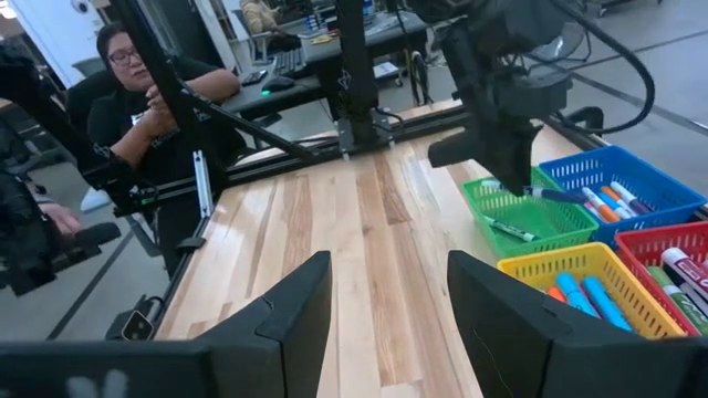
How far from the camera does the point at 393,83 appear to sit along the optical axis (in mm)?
3472

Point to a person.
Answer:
(145,88)

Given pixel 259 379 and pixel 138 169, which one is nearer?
pixel 259 379

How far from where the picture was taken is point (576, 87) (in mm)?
2681

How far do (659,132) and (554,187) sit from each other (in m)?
2.136

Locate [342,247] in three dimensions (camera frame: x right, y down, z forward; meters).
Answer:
(-0.020, 0.074, 0.564)

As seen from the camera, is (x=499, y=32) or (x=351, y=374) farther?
(x=351, y=374)

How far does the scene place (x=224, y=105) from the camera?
1.204 m

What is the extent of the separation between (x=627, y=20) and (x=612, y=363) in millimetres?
4737

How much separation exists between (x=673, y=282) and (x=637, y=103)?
2538mm

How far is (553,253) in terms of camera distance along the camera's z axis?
0.378 meters

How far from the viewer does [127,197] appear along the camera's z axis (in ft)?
2.792

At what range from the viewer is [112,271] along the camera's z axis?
2.170 meters

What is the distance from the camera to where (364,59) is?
2.226 ft

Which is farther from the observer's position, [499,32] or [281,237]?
[281,237]

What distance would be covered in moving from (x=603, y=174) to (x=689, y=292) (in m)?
0.213

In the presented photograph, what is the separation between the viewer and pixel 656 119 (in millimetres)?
2093

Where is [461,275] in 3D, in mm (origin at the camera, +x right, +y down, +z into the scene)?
(28, 20, 93)
